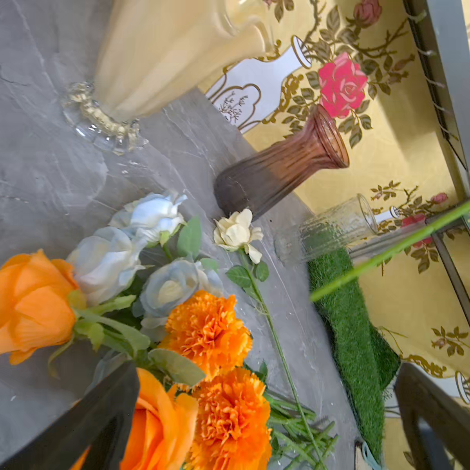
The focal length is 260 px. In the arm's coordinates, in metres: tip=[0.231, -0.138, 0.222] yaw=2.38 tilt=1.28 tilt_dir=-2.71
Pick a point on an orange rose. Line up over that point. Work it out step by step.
Orange rose: at (19, 319)
Spot straight below the gripper: (51, 407)
Offset right in the image ≈ -0.054 m
Offset up in the image ≈ 0.039 m
Image right, in the arm's axes = (cos(yaw), sin(yaw)) = (cos(2.38), sin(2.38)) = (-0.724, 0.690)
Image up, in the arm's axes = (-sin(yaw), cos(yaw)) = (-0.690, -0.724)
Move = offset right × image right + offset up × image up = -0.054 × (-0.724, 0.690) + 0.039 × (-0.690, -0.724) = (0.012, -0.065) m
New position = tip + move = (0.231, -0.138) + (0.012, -0.065) = (0.243, -0.203) m
Distance to move = √(0.012² + (-0.065)²) = 0.066 m
Already lined up (within 0.02 m)? 0.066 ≥ 0.02, so no
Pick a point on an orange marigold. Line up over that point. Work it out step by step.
Orange marigold: at (207, 335)
Spot straight below the gripper: (51, 407)
Offset right in the image ≈ 0.056 m
Offset up in the image ≈ 0.044 m
Image right, in the arm's axes = (cos(yaw), sin(yaw)) = (cos(2.38), sin(2.38)) = (-0.724, 0.690)
Image up, in the arm's axes = (-sin(yaw), cos(yaw)) = (-0.690, -0.724)
Move = offset right × image right + offset up × image up = 0.056 × (-0.724, 0.690) + 0.044 × (-0.690, -0.724) = (-0.071, 0.007) m
New position = tip + move = (0.231, -0.138) + (-0.071, 0.007) = (0.160, -0.131) m
Distance to move = √((-0.071)² + 0.007²) = 0.071 m
Already lined up (within 0.02 m)? 0.071 ≥ 0.02, so no
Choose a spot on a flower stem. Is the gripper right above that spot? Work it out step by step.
Flower stem: at (301, 412)
Spot straight below the gripper: (51, 407)
Offset right in the image ≈ 0.334 m
Offset up in the image ≈ 0.008 m
Image right, in the arm's axes = (cos(yaw), sin(yaw)) = (cos(2.38), sin(2.38)) = (-0.724, 0.690)
Image up, in the arm's axes = (-sin(yaw), cos(yaw)) = (-0.690, -0.724)
Move = offset right × image right + offset up × image up = 0.334 × (-0.724, 0.690) + 0.008 × (-0.690, -0.724) = (-0.247, 0.225) m
New position = tip + move = (0.231, -0.138) + (-0.247, 0.225) = (-0.016, 0.087) m
Distance to move = √((-0.247)² + 0.225²) = 0.334 m
Lined up (within 0.02 m)? 0.334 ≥ 0.02, so no
